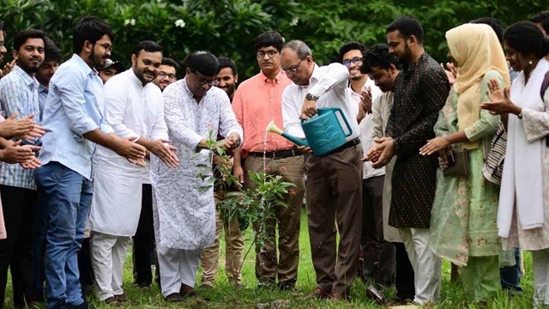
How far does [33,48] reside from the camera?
7617mm

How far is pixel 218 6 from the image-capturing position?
1358 centimetres

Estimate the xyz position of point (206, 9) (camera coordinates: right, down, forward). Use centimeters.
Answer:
(-94, -200, 1354)

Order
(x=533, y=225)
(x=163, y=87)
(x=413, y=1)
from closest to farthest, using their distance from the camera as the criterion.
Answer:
(x=533, y=225) < (x=163, y=87) < (x=413, y=1)

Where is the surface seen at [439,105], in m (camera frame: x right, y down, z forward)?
(1.19, -0.36, 7.04)

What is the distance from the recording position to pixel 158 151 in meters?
7.59

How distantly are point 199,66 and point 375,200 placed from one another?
1.89 metres

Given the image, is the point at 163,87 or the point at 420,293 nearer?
the point at 420,293

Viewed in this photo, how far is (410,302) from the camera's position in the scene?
7.32 metres

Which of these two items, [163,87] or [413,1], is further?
[413,1]

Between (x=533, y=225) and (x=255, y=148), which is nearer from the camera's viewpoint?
(x=533, y=225)

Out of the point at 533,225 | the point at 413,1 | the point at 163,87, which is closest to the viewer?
the point at 533,225

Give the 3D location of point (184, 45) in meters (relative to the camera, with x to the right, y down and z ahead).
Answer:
(-1.24, -1.50, 13.38)

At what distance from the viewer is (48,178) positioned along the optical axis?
276 inches

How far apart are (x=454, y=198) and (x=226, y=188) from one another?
8.04 feet

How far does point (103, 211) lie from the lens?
7660mm

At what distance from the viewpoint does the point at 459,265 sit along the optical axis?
22.3ft

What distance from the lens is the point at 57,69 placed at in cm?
768

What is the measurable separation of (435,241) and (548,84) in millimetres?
1361

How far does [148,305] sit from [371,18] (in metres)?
9.13

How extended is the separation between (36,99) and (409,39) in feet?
9.51

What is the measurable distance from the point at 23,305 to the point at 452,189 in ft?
11.1

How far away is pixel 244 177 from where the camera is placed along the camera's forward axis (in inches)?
350
